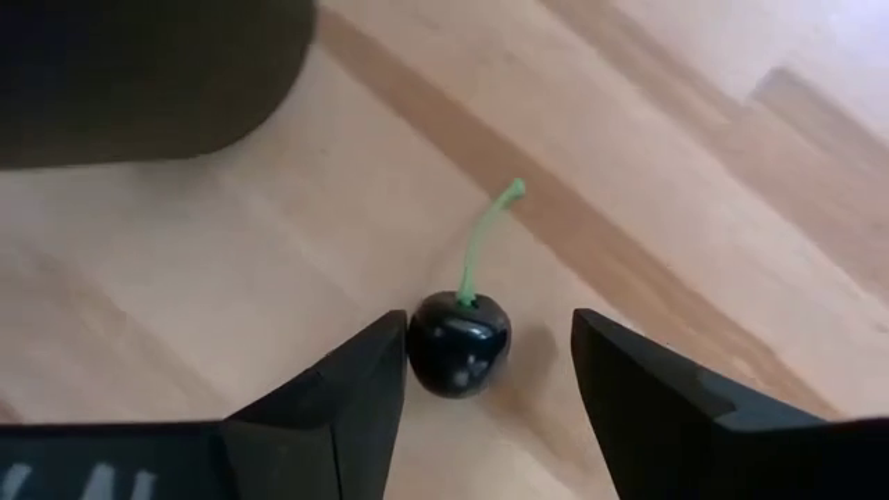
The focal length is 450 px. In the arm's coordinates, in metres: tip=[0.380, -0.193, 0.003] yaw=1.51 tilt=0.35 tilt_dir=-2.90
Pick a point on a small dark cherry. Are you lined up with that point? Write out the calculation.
Small dark cherry: at (459, 349)
Going straight down, the gripper lands at: (496, 327)
Offset right in the picture ≈ -0.009 m
Offset up in the picture ≈ -0.004 m
Picture right, in the arm's axes = (cos(yaw), sin(yaw)) = (cos(1.51), sin(1.51)) = (0.061, 0.998)
Picture up, in the arm's axes = (-sin(yaw), cos(yaw)) = (-0.998, 0.061)
Move = offset right × picture right + offset up × picture up = -0.009 × (0.061, 0.998) + (-0.004) × (-0.998, 0.061) = (0.003, -0.009) m
Target = tip + move = (0.380, -0.193) + (0.003, -0.009) = (0.383, -0.202) m
Length of the move = √(0.003² + (-0.009)²) = 0.009 m
Lined up (within 0.02 m)? 0.009 < 0.02, so yes
